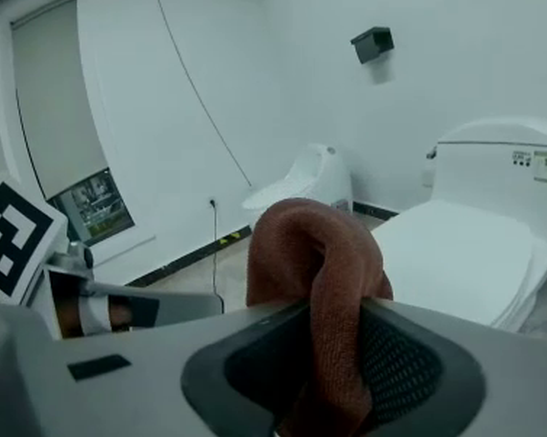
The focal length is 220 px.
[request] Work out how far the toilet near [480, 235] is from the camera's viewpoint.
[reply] ~31.8 centimetres.
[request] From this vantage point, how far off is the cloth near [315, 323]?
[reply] ~9.5 centimetres.
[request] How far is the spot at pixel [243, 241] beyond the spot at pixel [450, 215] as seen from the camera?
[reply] ~154.9 centimetres.
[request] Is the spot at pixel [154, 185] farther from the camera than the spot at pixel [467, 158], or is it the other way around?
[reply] The spot at pixel [154, 185].
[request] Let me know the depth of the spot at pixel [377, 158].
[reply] ~116.8 centimetres.
